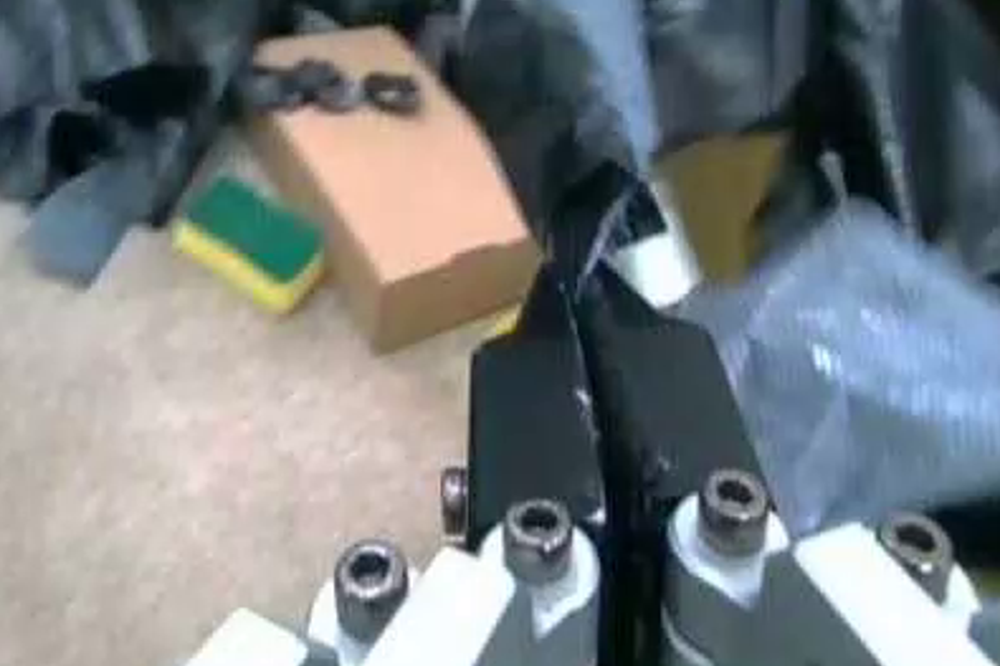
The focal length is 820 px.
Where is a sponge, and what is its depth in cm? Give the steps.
Position in the image: (251, 241)
Endpoints: (196, 203), (316, 284)
Size in the image = sqrt((316 - 196)**2 + (284 - 203)**2) = 145 px
True size ~ 11.3 cm
Distance = focal length * true size / size in the image = 820 * 11.3 / 145 = 63.9 cm
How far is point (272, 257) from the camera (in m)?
0.667
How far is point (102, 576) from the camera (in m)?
0.485
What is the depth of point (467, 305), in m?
0.715
